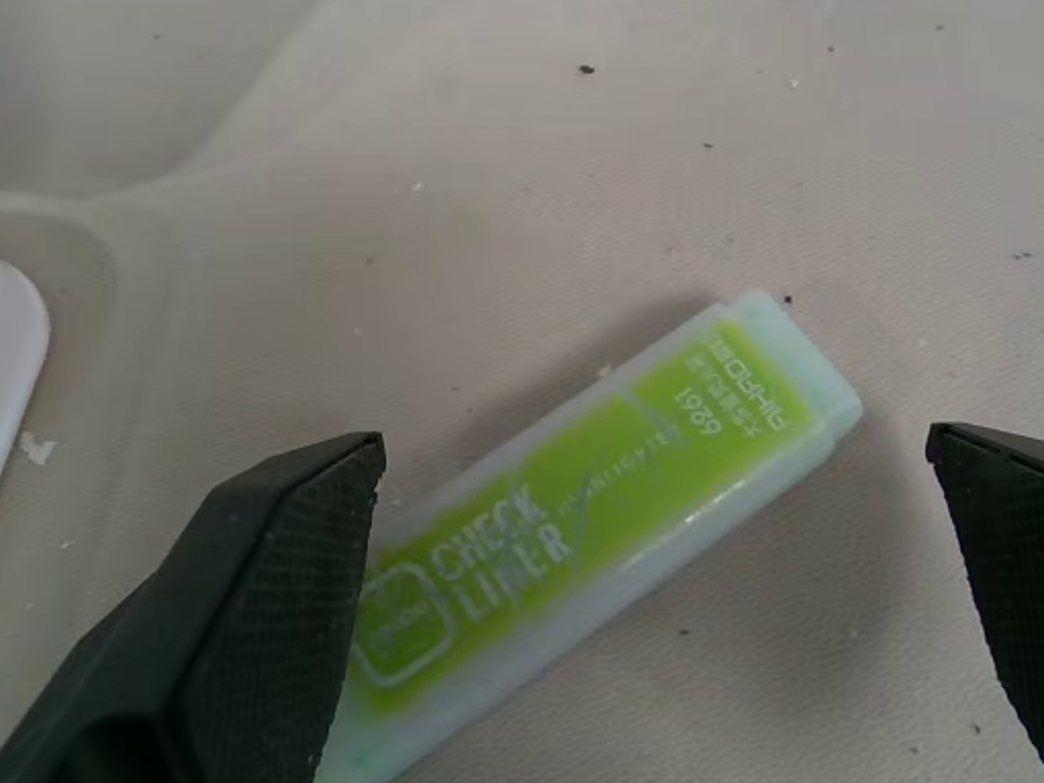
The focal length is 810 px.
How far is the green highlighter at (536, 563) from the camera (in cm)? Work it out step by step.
Physical size ~ 2.5 cm
Edge pixels: (468, 470), (589, 635)
Size in the image = sqrt((589 - 468)**2 + (635 - 470)**2) = 205 px
Depth = focal length * physical size / size in the image = 810 * 2.5 / 205 = 9.9 cm
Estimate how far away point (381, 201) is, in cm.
12.5
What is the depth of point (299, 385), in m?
0.11
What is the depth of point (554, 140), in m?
0.13
